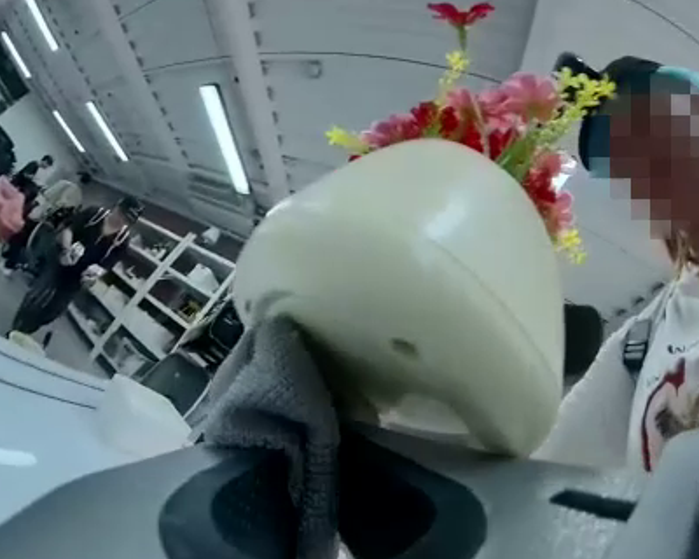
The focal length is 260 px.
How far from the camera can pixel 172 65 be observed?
82.79 inches

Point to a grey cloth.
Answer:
(282, 416)

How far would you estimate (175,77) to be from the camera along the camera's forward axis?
7.375ft

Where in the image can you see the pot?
(429, 285)

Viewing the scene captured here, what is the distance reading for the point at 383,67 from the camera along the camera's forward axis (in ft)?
5.168

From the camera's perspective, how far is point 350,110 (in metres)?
1.966

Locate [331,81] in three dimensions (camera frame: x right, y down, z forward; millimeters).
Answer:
(-100, -1549, 1807)

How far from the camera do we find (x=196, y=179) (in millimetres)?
3630

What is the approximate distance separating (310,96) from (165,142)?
2773mm

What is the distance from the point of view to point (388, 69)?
1575 millimetres

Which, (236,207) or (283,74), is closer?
(283,74)

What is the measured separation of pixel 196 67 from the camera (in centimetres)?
205.9

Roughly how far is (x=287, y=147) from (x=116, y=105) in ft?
11.626

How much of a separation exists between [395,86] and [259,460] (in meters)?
2.168

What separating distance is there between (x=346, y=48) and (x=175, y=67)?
6.941 ft

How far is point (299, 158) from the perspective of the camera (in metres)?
2.619

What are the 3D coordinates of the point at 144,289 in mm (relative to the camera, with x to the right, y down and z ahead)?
(-2532, 99, 2700)
